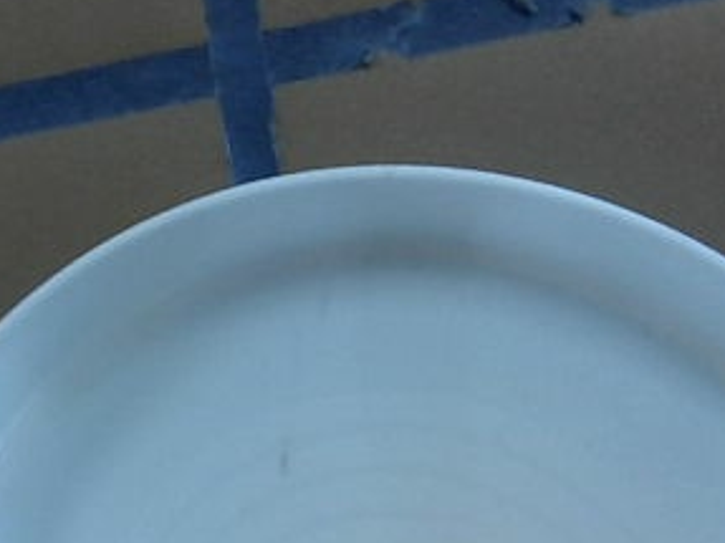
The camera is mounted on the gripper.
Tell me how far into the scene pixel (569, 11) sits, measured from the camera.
19.9 cm
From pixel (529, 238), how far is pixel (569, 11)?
4.1 cm
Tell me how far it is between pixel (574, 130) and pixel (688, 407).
4.9 cm
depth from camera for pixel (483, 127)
20.0 cm
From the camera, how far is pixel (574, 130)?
19.8 cm
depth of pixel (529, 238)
18.7 cm
